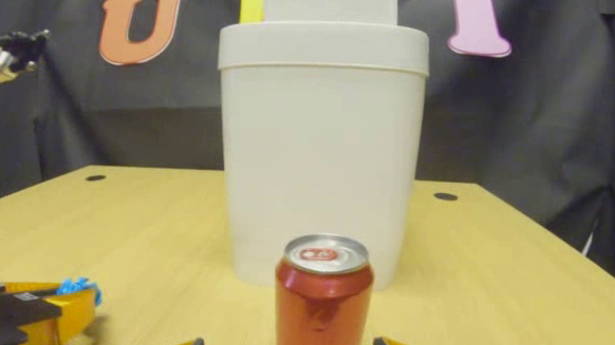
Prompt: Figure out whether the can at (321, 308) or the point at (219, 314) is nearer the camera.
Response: the can at (321, 308)

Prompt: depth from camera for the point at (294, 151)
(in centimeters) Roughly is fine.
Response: about 31 cm

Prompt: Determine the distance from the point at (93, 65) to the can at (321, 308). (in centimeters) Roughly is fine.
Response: about 108 cm

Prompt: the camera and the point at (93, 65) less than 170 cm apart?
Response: yes

